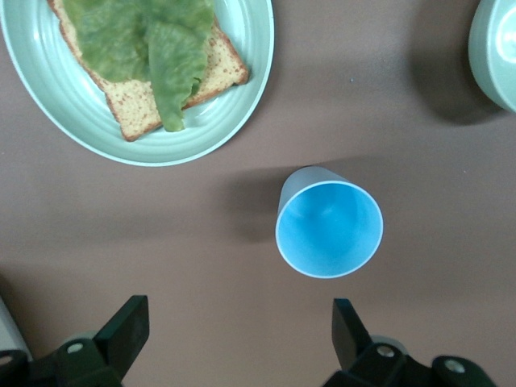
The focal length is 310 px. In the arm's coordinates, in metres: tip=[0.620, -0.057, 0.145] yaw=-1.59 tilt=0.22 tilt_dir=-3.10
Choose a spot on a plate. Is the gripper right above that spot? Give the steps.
Plate: pixel (58, 84)
Where the gripper would land: (247, 213)
Offset right in the image ≈ -0.148 m
Offset up in the image ≈ 0.123 m
Image right, in the arm's axes = (cos(yaw), sin(yaw)) = (cos(-1.59), sin(-1.59)) = (-0.019, -1.000)
Image up, in the arm's axes = (-sin(yaw), cos(yaw)) = (1.000, -0.019)
Move = offset right × image right + offset up × image up = -0.148 × (-0.019, -1.000) + 0.123 × (1.000, -0.019) = (0.126, 0.146) m
Goal = tip + move = (0.620, -0.057) + (0.126, 0.146) = (0.746, 0.089) m
Distance to move = √(0.126² + 0.146²) = 0.193 m
Lined up (within 0.02 m)? 0.193 ≥ 0.02, so no
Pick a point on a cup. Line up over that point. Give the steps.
Cup: pixel (330, 221)
Where the gripper would land: (247, 213)
Offset right in the image ≈ 0.079 m
Offset up in the image ≈ -0.004 m
Image right, in the arm's axes = (cos(yaw), sin(yaw)) = (cos(-1.59), sin(-1.59)) = (-0.019, -1.000)
Image up, in the arm's axes = (-sin(yaw), cos(yaw)) = (1.000, -0.019)
Move = offset right × image right + offset up × image up = 0.079 × (-0.019, -1.000) + (-0.004) × (1.000, -0.019) = (-0.006, -0.079) m
Goal = tip + move = (0.620, -0.057) + (-0.006, -0.079) = (0.614, -0.136) m
Distance to move = √((-0.006)² + (-0.079)²) = 0.079 m
Lined up to begin with (within 0.02 m)? 0.079 ≥ 0.02, so no
